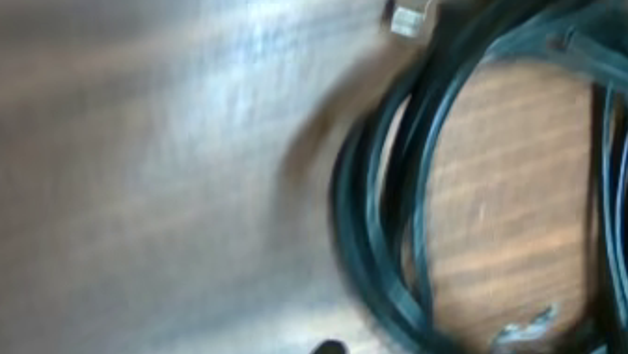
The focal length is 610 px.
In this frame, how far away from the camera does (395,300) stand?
0.184 meters

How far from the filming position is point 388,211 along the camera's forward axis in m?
0.183

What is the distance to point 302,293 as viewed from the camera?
18.2 cm

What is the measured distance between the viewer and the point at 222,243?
0.173 meters

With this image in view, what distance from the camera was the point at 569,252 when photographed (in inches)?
8.07

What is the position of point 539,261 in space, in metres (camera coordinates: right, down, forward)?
(0.079, 0.030, 0.202)

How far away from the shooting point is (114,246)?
16.7 centimetres

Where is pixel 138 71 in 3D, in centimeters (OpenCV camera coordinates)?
(-4.2, -2.6, 16.0)

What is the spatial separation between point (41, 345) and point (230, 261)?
4.9cm

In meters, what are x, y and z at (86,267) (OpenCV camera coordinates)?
(-0.056, 0.023, 0.166)

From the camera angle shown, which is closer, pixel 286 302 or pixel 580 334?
pixel 286 302

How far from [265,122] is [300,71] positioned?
0.017 m

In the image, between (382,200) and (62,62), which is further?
(382,200)

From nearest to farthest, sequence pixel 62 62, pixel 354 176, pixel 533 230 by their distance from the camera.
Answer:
pixel 62 62 < pixel 354 176 < pixel 533 230

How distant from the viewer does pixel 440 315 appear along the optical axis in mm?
196

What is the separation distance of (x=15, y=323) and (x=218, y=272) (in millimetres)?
49

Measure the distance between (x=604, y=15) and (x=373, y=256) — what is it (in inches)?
4.27

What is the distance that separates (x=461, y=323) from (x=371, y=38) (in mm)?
98

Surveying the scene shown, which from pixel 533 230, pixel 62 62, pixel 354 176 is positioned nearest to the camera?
pixel 62 62

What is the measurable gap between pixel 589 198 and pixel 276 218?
0.364ft

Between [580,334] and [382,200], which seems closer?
[382,200]

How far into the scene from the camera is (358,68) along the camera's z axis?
173 millimetres

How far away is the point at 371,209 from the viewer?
0.576ft
